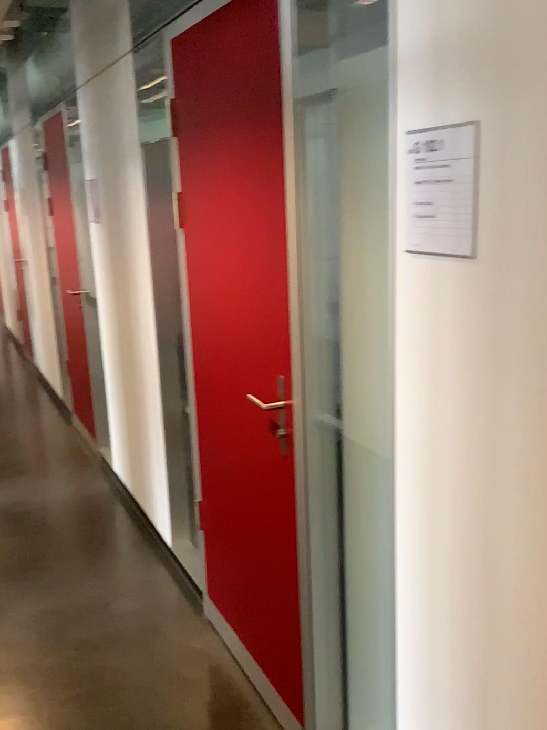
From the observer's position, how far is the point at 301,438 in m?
2.15

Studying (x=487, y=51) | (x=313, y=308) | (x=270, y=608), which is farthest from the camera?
(x=270, y=608)

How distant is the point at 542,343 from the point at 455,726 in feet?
2.67

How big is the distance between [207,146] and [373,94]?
2.91 ft

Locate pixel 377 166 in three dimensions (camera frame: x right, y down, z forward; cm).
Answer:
(23, -45, 192)

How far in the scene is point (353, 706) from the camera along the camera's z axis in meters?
2.28

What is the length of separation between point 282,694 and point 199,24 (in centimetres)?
207

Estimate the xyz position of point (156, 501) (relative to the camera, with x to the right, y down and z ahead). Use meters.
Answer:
(-0.56, 0.65, 3.98)

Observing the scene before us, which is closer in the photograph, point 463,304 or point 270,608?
point 463,304

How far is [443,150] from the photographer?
144 cm

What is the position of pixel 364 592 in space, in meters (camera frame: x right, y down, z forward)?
(0.24, 0.59, 2.16)

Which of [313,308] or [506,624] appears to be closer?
[506,624]

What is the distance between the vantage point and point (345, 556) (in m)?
2.20

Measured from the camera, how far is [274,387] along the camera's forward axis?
7.60 ft

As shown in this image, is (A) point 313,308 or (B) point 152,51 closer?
(A) point 313,308

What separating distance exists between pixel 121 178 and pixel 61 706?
7.32 feet

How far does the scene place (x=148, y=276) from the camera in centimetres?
376

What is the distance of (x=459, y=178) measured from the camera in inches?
55.5

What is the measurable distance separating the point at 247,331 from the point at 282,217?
0.46 meters

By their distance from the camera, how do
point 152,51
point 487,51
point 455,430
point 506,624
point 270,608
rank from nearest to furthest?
point 487,51 → point 506,624 → point 455,430 → point 270,608 → point 152,51

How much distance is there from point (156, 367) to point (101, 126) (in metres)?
1.13

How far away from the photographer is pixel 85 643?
308 centimetres

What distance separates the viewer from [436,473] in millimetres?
1590
